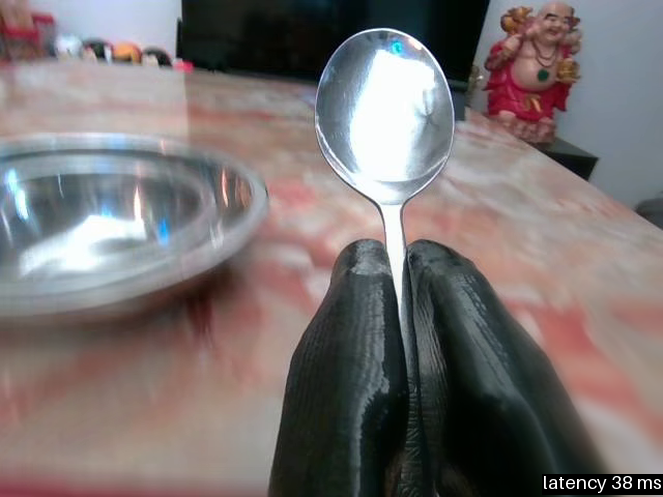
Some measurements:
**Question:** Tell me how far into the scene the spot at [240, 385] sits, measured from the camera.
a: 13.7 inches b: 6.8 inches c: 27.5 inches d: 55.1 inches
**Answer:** b

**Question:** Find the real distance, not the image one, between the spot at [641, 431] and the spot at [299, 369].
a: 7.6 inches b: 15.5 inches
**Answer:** a

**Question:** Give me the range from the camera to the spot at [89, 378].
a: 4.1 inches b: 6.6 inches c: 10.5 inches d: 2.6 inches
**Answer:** b

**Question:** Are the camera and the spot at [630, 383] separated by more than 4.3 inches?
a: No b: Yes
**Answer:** b

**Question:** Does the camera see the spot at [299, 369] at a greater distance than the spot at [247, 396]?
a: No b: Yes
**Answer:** a

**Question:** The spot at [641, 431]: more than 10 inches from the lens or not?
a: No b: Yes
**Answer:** a

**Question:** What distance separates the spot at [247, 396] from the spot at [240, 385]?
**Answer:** 0.2 inches

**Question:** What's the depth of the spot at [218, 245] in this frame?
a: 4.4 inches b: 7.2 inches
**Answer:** b

